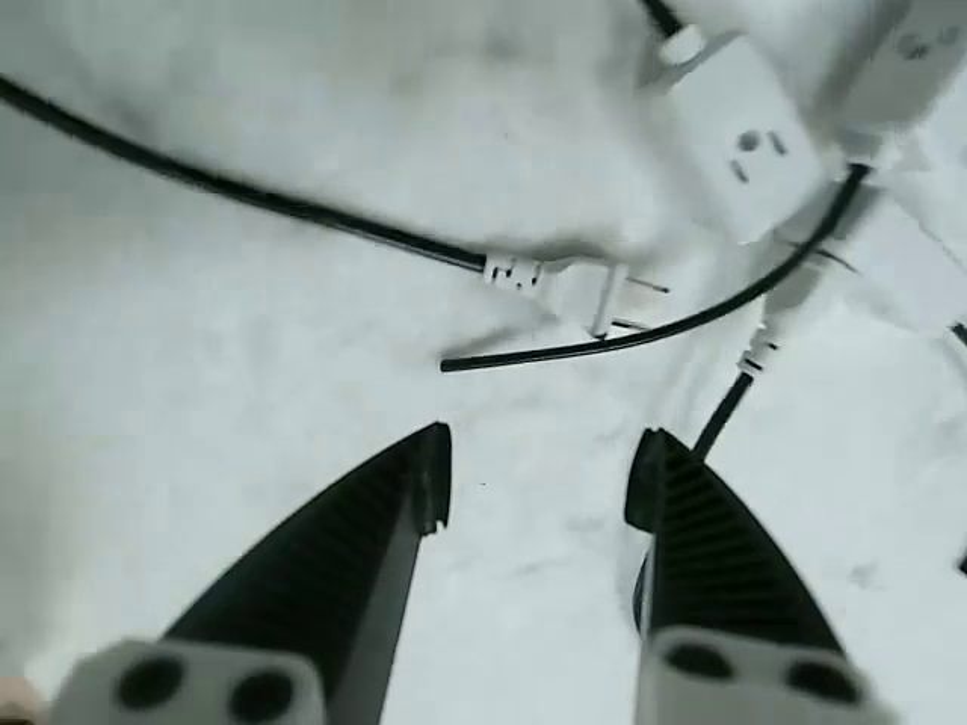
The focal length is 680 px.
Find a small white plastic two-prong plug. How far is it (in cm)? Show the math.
Location: (582, 290)
Edge pixels: (557, 314), (586, 256)
Size in pixels = √((586 - 557)² + (314 - 256)²) = 65 px
Actual size ≈ 1.8 cm
Distance from the camera = focal length · actual size / size in pixels = 680 · 1.8 / 65 = 18.8 cm
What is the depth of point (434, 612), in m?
0.226
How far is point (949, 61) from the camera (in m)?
0.165
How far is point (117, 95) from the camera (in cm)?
16.1
